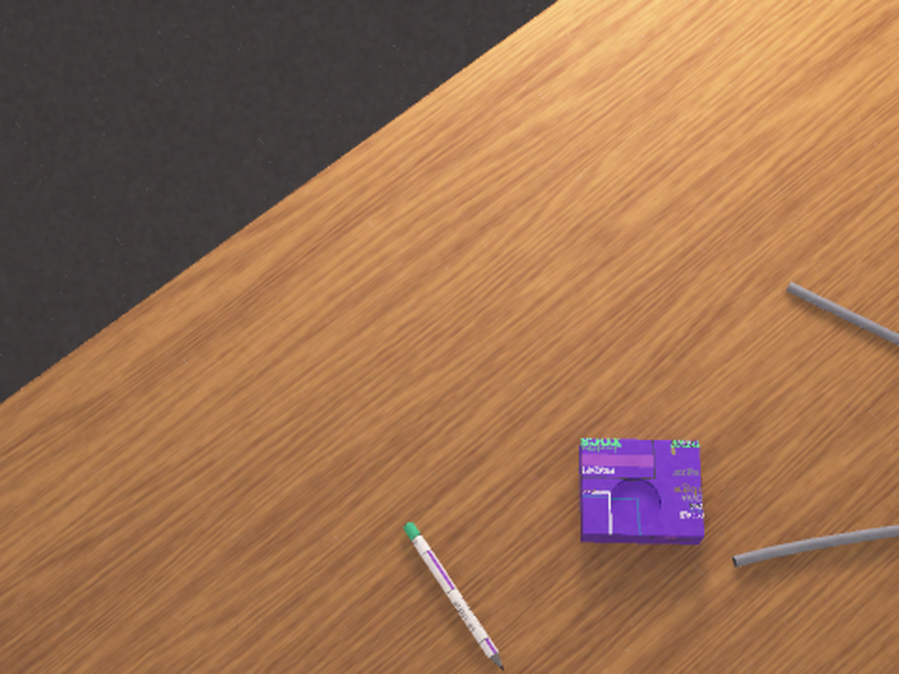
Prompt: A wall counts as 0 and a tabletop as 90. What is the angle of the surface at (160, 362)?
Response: 90°

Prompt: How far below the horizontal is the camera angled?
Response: 66°

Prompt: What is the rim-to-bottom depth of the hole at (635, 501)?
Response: 0.4cm

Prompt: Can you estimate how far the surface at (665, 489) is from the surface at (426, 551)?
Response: 15.0cm

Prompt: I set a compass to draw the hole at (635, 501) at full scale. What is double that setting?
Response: 3.0cm

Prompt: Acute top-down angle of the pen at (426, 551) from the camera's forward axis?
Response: 36°

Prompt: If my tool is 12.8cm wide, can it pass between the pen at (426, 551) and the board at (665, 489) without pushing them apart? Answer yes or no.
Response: no

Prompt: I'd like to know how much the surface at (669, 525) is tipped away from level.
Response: 2°

